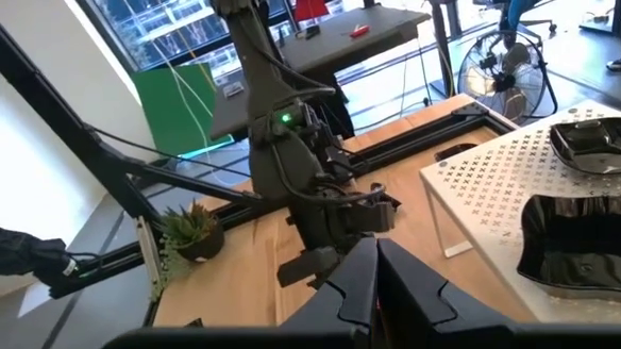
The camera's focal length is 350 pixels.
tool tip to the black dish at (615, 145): 0.325 m
